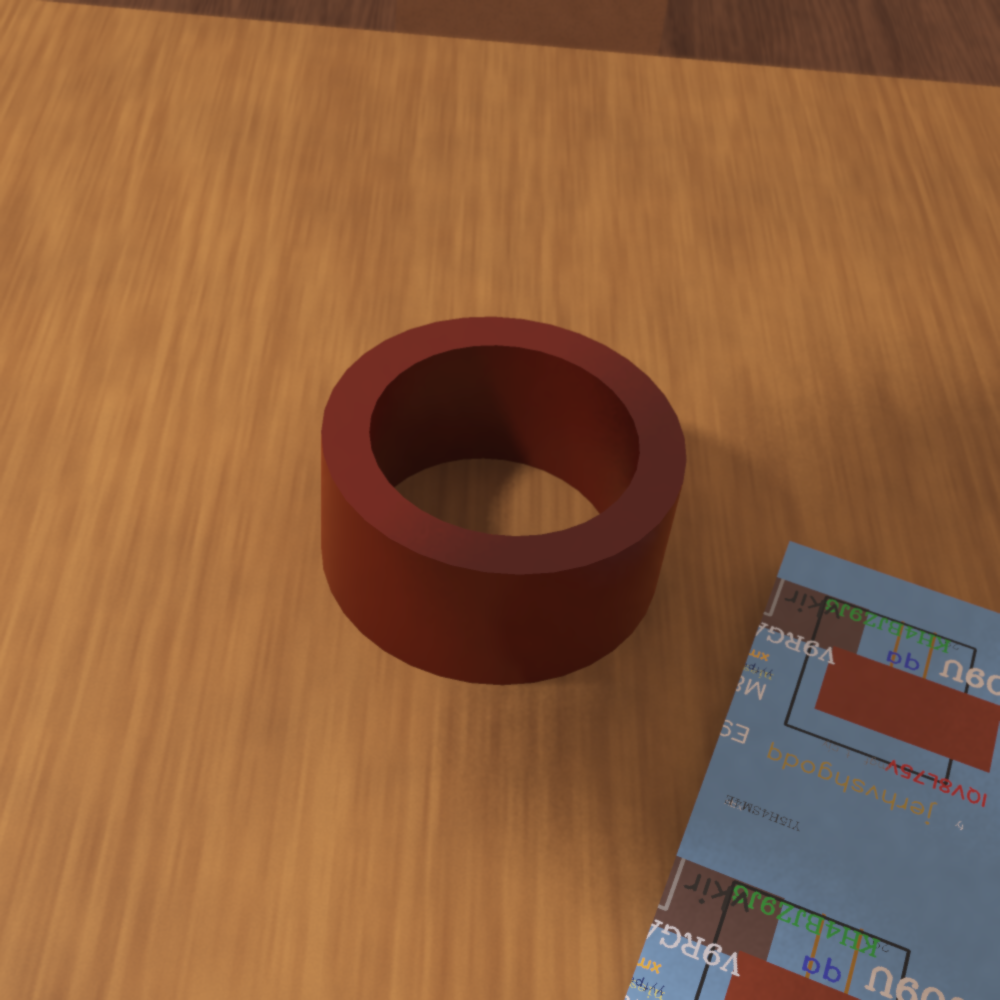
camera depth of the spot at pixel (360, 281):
53.0 centimetres
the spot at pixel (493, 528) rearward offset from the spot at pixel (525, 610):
6.4 centimetres
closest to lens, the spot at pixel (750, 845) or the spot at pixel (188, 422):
The spot at pixel (750, 845)
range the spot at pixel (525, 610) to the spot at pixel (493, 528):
6.8 centimetres
